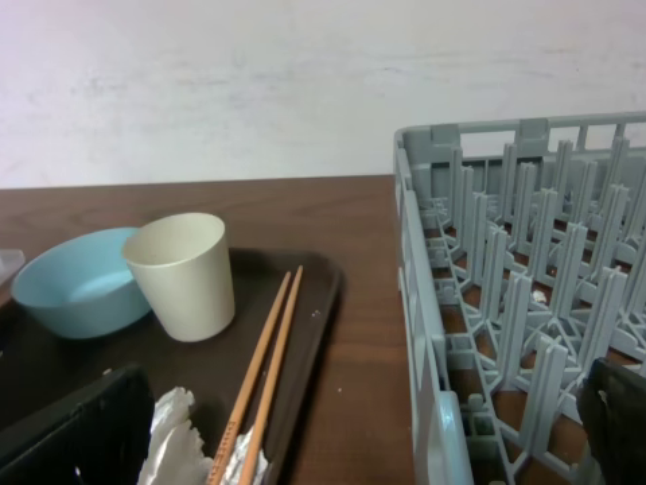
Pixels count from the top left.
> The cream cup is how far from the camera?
It's roughly 30.4 cm from the lens.
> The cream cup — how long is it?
I'd put the cream cup at 10.1 cm.
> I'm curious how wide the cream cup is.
6.3 cm
